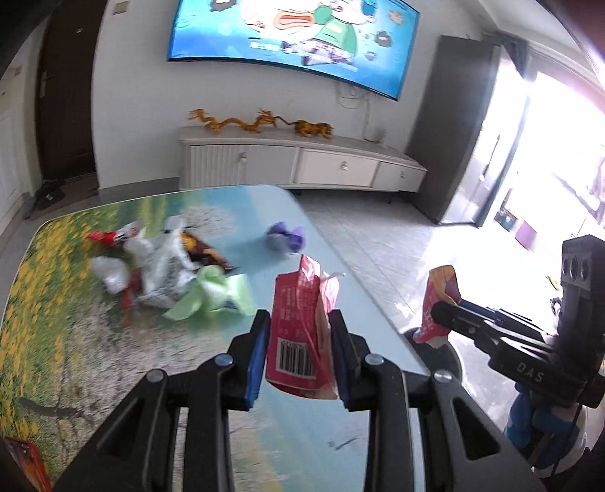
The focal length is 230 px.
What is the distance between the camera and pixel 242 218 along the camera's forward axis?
0.380 metres

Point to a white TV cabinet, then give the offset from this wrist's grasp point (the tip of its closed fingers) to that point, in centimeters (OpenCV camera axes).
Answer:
(303, 167), offset (2.0, -53.4, 112.8)

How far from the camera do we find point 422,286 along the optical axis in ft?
3.520

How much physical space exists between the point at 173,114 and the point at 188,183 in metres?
0.440

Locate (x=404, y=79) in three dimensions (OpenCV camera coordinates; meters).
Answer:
(0.776, -1.291, 1.218)

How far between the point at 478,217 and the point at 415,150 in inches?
43.62

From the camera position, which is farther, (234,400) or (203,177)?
(203,177)

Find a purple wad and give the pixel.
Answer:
[284, 237]

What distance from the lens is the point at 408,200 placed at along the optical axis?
192.4cm

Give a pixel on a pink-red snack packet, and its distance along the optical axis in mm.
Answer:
(299, 333), 102 mm

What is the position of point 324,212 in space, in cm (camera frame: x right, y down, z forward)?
(15.4, -26.1, 141.2)

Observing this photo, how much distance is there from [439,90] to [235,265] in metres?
2.147

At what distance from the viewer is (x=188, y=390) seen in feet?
0.206

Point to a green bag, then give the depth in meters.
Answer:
(216,295), 0.200 meters

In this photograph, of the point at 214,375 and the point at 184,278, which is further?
the point at 184,278

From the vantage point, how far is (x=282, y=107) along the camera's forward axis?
3.943 ft

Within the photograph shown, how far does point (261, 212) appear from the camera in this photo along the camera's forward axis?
0.405 m

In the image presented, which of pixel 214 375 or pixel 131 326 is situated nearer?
pixel 214 375

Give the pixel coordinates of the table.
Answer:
[57, 341]

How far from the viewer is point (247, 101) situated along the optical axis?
43.22 inches

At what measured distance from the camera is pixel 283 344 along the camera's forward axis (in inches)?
4.02

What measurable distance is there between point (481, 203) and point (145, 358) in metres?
2.731
